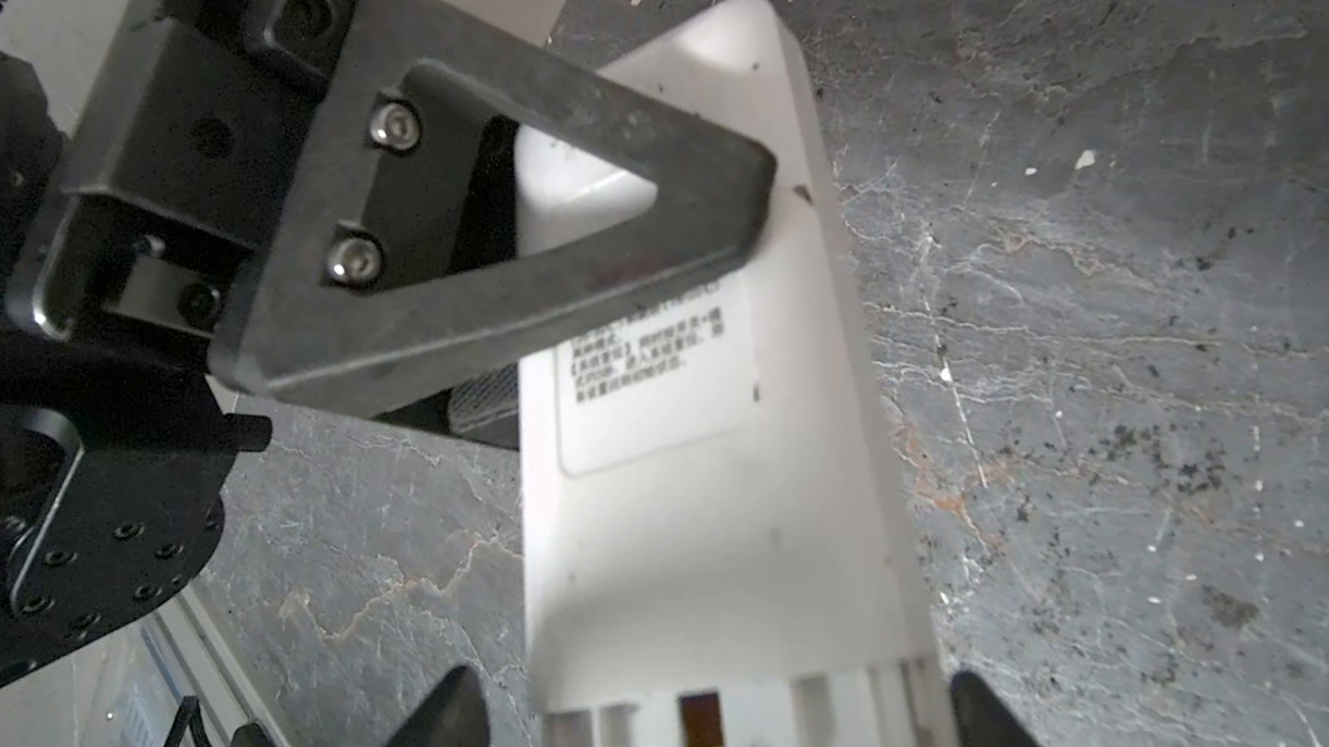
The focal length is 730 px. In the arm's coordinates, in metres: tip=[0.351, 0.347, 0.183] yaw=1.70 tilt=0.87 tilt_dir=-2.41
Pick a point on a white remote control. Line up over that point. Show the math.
White remote control: at (710, 511)
Spot straight below the gripper: (707, 701)
Gap right in the picture ≈ 0.007 m
Gap up in the picture ≈ 0.023 m
Picture right, in the arm's axes = (cos(yaw), sin(yaw)) = (cos(1.70), sin(1.70)) = (-0.129, 0.992)
Picture up, in the arm's axes = (-sin(yaw), cos(yaw)) = (-0.992, -0.129)
Move = gap right × picture right + gap up × picture up = 0.007 × (-0.129, 0.992) + 0.023 × (-0.992, -0.129) = (-0.024, 0.004) m
Target = tip + move = (0.351, 0.347) + (-0.024, 0.004) = (0.327, 0.351) m
Distance to move = √((-0.024)² + 0.004²) = 0.024 m
Lined up to begin with (within 0.02 m)? 0.024 ≥ 0.02, so no
